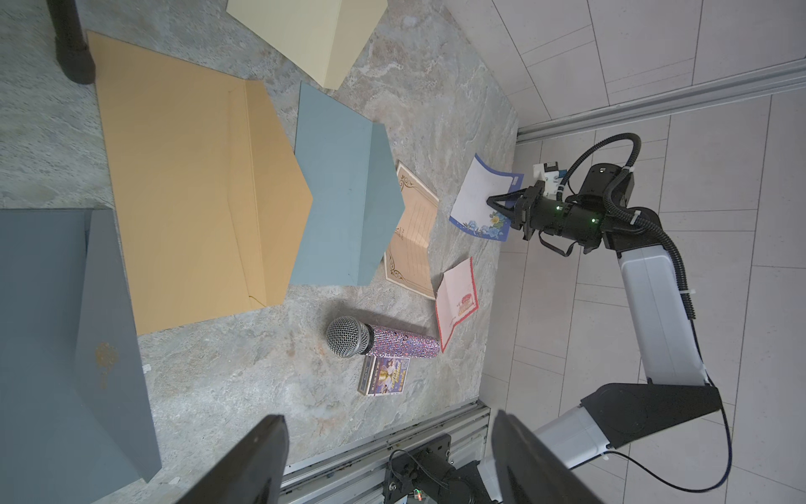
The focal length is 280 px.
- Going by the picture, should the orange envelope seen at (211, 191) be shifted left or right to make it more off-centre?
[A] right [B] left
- [B] left
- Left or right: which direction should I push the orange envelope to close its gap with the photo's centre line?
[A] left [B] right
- [B] right
